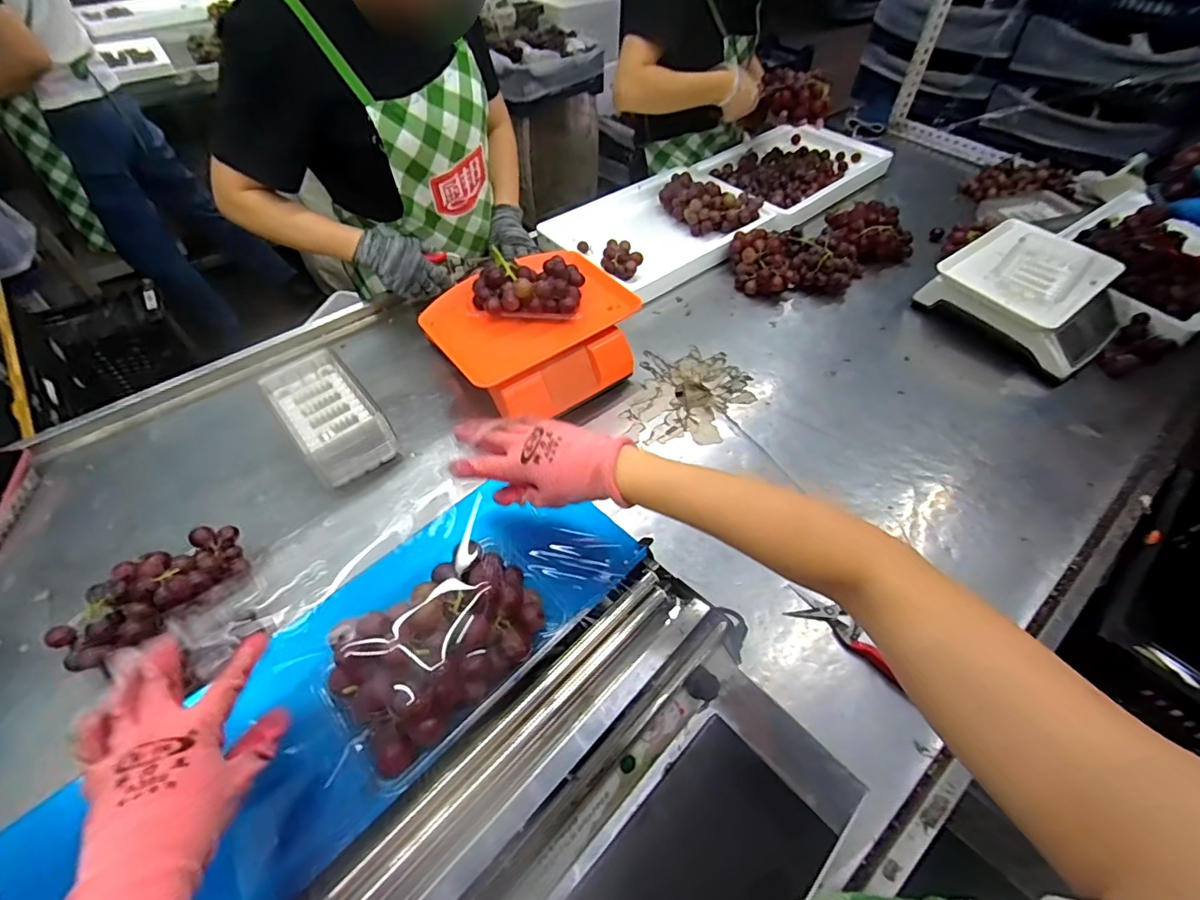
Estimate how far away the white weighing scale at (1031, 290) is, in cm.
94.3
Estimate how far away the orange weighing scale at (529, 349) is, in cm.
81.3
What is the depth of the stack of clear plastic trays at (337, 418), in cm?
75.7
